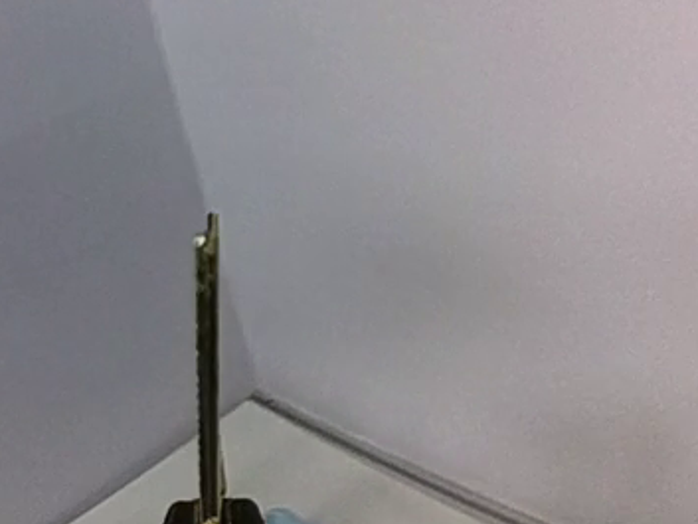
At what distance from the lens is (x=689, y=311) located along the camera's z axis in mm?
502

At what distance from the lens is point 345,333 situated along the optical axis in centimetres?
81.1

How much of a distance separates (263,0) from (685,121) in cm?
41.0

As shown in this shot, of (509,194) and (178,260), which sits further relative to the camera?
(178,260)

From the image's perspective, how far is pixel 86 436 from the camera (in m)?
0.81

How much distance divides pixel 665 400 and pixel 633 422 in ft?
0.15

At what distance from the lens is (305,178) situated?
0.72 m

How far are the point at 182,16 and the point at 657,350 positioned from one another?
1.974 feet

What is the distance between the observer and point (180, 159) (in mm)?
827

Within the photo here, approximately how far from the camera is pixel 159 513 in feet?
2.65

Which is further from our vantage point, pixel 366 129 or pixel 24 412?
pixel 24 412

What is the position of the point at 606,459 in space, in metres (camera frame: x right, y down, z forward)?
(0.257, 0.196, 0.628)

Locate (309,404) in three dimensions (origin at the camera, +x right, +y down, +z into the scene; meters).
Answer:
(-0.052, 0.200, 0.943)

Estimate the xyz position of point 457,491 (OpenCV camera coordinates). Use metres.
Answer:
(0.137, 0.275, 0.788)

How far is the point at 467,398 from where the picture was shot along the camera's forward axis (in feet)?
2.36

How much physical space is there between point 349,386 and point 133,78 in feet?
1.53

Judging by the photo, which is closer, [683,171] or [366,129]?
[683,171]

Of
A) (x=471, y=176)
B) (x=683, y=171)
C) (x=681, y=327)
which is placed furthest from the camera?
(x=471, y=176)

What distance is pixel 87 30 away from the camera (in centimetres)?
68.8

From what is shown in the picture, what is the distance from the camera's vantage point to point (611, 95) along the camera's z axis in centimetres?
46.4

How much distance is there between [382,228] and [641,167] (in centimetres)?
28.2

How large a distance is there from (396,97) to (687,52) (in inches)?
10.37

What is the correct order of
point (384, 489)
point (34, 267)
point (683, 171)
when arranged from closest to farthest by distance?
point (683, 171)
point (34, 267)
point (384, 489)
